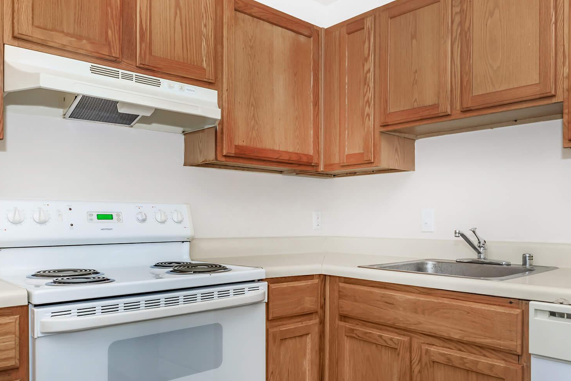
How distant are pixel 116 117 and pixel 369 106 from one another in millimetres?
1128

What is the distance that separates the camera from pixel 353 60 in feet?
7.92

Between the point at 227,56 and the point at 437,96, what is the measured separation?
95 cm

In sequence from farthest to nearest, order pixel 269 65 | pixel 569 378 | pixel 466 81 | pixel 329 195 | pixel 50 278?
pixel 329 195, pixel 269 65, pixel 466 81, pixel 50 278, pixel 569 378

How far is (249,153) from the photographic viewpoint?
2.24 metres

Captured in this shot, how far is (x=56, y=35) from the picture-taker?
1.78 meters

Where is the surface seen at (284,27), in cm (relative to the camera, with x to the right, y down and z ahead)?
(1, -80, 242)

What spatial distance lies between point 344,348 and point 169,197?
1.07m

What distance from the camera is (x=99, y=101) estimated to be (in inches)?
72.4

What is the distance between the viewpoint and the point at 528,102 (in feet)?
5.58

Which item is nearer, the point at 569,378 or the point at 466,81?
the point at 569,378

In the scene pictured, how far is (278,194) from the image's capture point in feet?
8.82

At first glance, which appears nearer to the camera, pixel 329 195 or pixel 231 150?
pixel 231 150

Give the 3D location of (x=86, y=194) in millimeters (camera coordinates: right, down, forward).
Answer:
(-813, 23, 2068)

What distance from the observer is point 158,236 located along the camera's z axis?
6.90 feet

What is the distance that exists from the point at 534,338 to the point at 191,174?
1692 mm

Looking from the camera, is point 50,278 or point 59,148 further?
point 59,148

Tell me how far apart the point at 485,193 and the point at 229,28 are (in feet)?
4.54

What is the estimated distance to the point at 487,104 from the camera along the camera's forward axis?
1.82 m

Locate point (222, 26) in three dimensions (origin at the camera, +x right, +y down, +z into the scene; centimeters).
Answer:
(-26, -71, 219)

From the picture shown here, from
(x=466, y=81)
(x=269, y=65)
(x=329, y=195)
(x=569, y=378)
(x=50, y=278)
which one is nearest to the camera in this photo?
(x=569, y=378)

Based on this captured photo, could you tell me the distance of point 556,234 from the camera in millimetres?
1820

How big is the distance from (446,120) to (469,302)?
839 mm
